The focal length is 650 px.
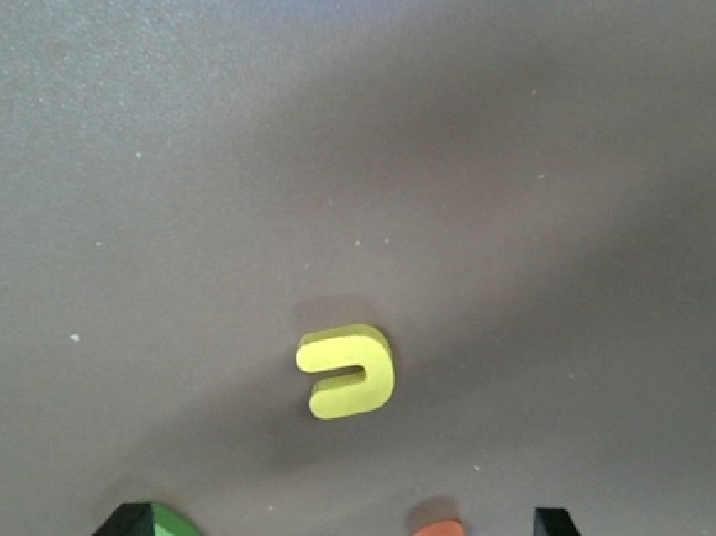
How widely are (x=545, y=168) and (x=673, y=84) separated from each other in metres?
0.036

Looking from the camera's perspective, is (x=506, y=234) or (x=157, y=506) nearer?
(x=506, y=234)

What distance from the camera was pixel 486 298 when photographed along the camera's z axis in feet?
0.565

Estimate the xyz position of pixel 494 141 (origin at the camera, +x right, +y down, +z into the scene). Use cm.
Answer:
(3.4, -3.1, 16.0)

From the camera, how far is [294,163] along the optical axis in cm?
16.3

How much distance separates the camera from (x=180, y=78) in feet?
0.515

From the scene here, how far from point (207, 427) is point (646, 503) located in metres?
0.134

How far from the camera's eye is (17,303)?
0.175 m

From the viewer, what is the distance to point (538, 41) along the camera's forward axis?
0.153m

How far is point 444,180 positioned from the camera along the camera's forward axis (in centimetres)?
16.3

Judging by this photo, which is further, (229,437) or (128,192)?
(229,437)

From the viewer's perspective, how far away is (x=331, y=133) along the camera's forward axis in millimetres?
160

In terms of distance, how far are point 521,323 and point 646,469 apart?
0.208 feet

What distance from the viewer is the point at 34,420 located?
0.186 meters

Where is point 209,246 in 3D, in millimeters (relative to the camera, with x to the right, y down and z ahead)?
(-38, -6, 169)

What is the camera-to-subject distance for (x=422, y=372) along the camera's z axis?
7.06 inches

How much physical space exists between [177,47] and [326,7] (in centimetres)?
3.6

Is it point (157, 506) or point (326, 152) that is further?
point (157, 506)

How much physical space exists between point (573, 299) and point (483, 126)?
0.173 feet

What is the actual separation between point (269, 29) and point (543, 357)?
4.34 inches

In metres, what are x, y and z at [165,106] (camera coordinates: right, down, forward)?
(-0.046, -0.039, 0.159)
